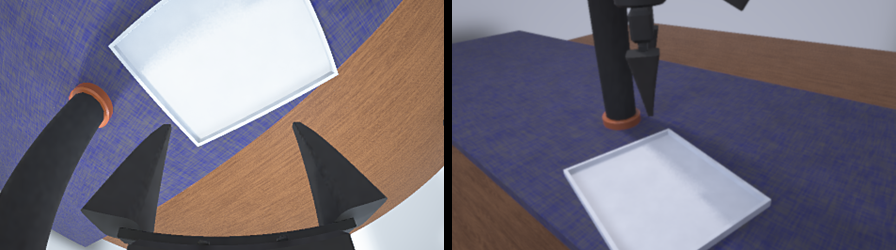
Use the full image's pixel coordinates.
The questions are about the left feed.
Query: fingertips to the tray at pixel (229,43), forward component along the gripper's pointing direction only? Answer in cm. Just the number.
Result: 16.2
